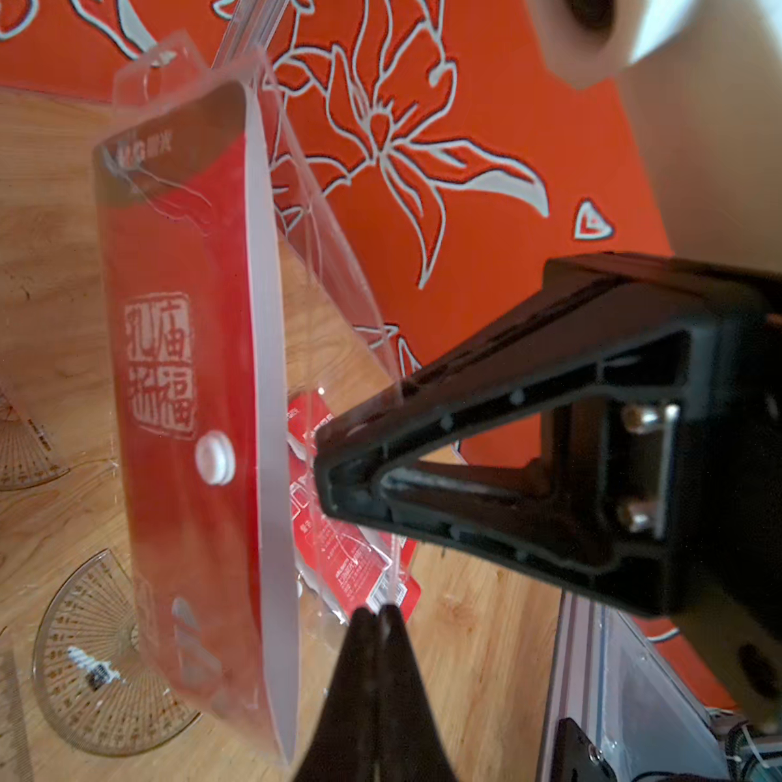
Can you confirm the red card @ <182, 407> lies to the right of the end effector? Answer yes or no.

no

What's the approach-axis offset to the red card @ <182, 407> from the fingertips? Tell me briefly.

Roughly 4 cm ahead of the tips.

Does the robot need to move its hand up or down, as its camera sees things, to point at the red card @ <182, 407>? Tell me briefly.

Needs to go up.

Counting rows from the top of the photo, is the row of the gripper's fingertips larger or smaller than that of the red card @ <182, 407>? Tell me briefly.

The row number is larger for the gripper's fingertips.

